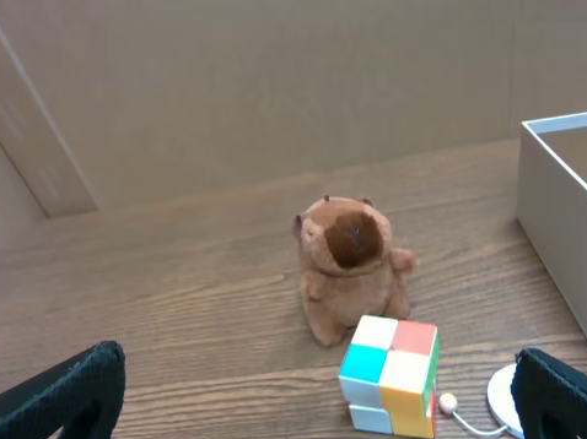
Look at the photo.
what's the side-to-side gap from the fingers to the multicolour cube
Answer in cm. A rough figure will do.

right 4

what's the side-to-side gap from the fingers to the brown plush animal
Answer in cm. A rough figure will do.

right 2

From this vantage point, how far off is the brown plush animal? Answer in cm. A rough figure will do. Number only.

28

